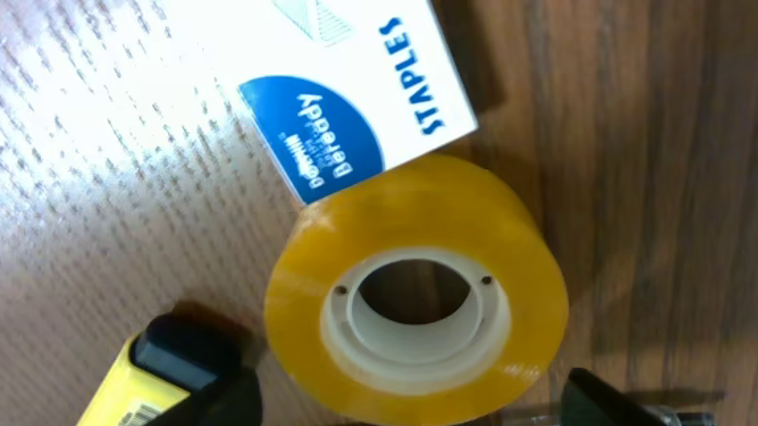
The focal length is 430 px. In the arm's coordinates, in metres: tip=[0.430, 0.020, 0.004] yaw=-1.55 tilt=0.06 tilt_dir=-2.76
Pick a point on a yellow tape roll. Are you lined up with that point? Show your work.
Yellow tape roll: at (422, 376)
Where the gripper would land: (402, 390)
Error right in the image ≈ 0.004 m
Error up in the image ≈ 0.006 m
Image right, in the arm's axes = (cos(yaw), sin(yaw)) = (cos(-1.55), sin(-1.55)) = (0.021, -1.000)
Image up, in the arm's axes = (-sin(yaw), cos(yaw)) = (1.000, 0.021)
Move = error right × image right + error up × image up = 0.004 × (0.021, -1.000) + 0.006 × (1.000, 0.021) = (0.006, -0.004) m
Goal = tip + move = (0.430, 0.020) + (0.006, -0.004) = (0.436, 0.016) m
Length of the move = √(0.006² + (-0.004)²) = 0.007 m
Lined up (within 0.02 m)? 0.007 < 0.02, so yes
